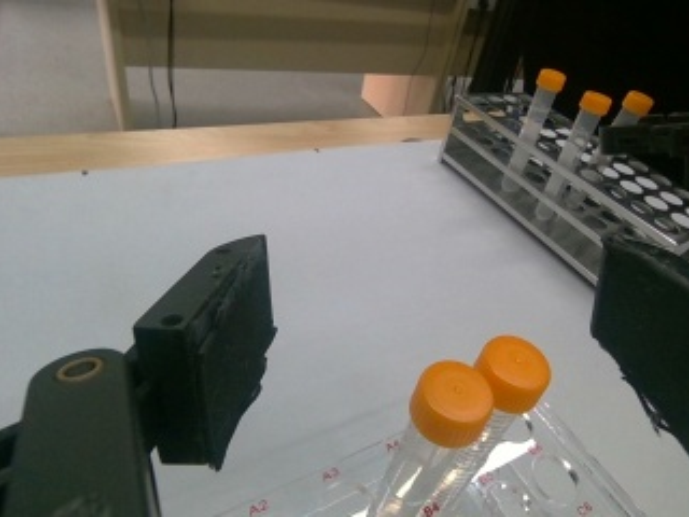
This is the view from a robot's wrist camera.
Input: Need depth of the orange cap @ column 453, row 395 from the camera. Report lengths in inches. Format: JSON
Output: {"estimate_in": 4.8}
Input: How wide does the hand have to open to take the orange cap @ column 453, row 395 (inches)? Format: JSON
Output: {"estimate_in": 0.8}
